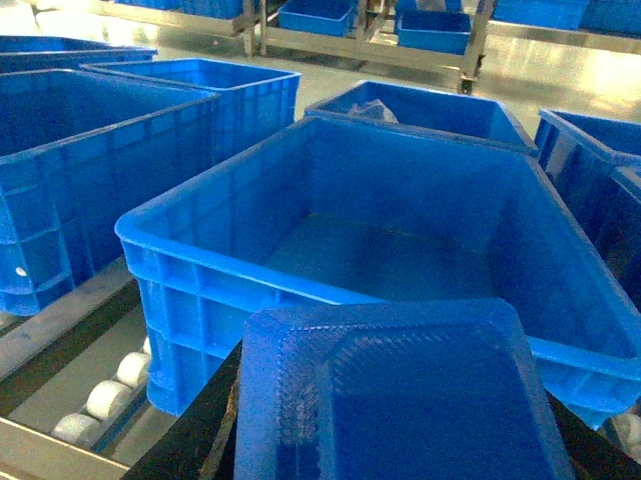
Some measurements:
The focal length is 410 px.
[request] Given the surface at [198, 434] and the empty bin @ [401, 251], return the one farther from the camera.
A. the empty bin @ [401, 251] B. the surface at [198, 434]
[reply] A
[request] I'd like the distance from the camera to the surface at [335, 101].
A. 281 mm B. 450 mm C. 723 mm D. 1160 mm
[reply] C
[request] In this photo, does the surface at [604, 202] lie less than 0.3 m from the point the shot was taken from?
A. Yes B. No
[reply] B
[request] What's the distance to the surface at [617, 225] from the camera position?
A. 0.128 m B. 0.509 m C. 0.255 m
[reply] B
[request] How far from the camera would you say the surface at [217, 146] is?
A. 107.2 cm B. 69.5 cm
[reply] B
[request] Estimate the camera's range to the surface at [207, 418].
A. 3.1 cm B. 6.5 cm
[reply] B
